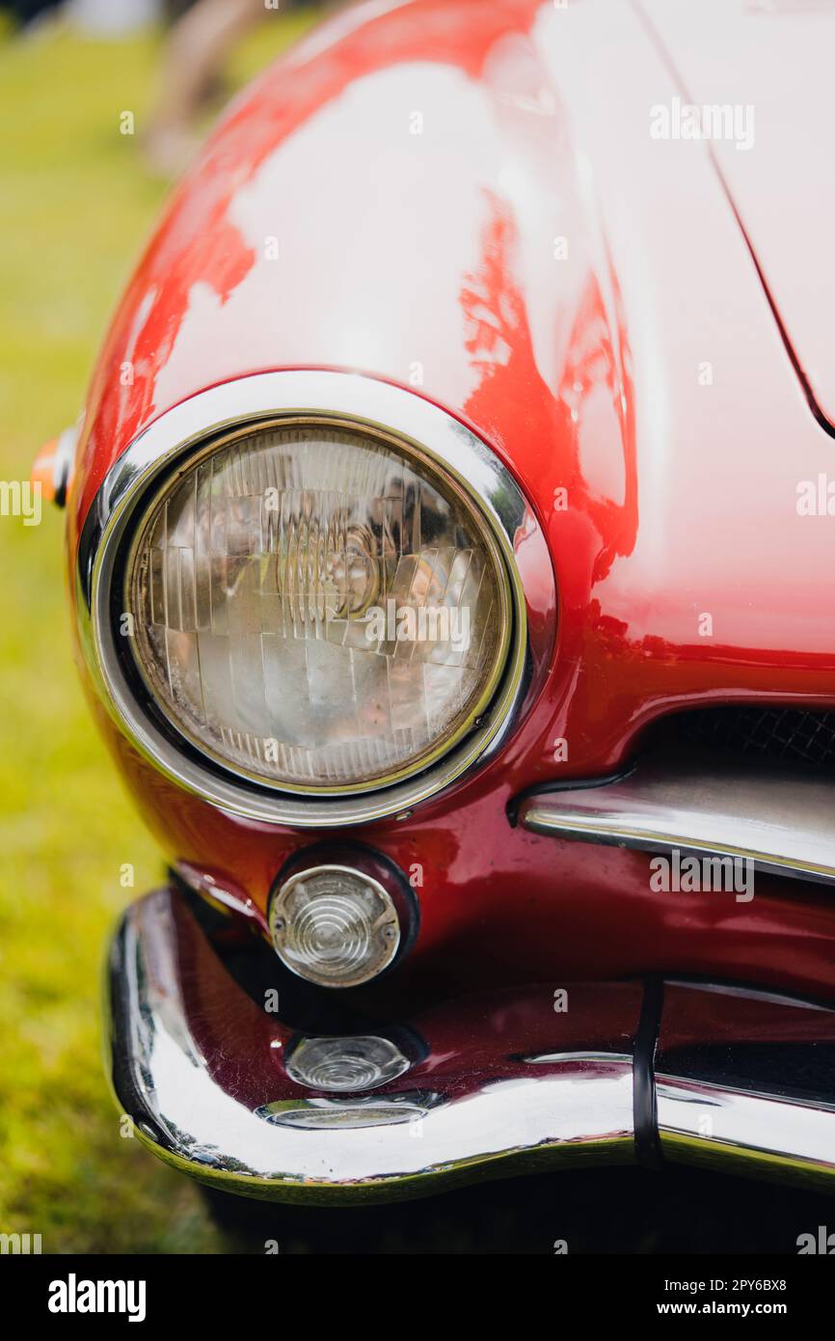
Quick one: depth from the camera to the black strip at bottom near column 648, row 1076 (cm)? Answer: 88.9
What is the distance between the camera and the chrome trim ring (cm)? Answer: 87.9
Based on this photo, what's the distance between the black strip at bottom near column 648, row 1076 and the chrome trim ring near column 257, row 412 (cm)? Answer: 36.5
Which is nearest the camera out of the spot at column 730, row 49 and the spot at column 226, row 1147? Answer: spot at column 226, row 1147
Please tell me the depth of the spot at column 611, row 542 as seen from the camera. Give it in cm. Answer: 88.9
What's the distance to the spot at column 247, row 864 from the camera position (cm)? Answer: 95.1
